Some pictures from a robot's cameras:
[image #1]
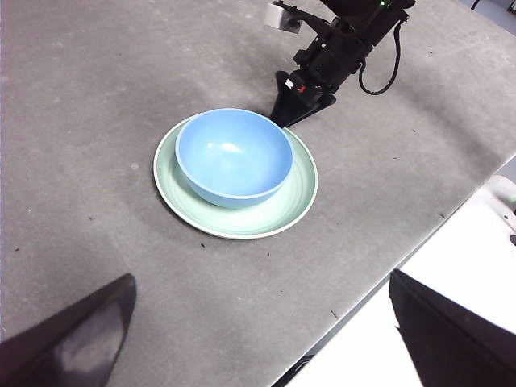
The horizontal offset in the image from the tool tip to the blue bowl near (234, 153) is 1.6 in to the left.
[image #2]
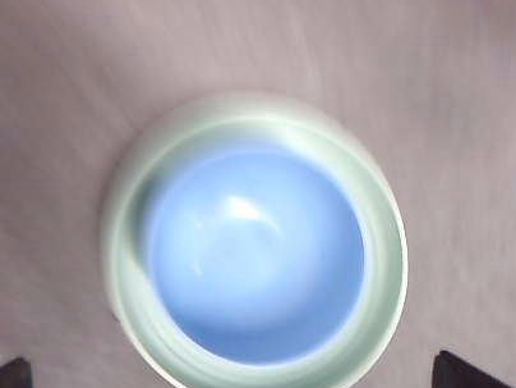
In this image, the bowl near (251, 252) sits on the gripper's right.
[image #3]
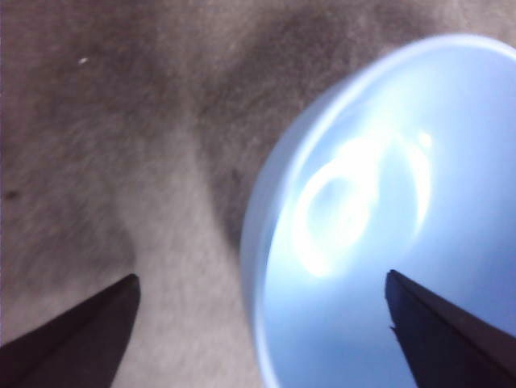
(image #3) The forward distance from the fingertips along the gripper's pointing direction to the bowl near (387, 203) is 1.8 in.
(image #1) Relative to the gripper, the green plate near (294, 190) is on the right.
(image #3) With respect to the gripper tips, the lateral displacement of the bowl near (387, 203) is 2.1 in to the right.
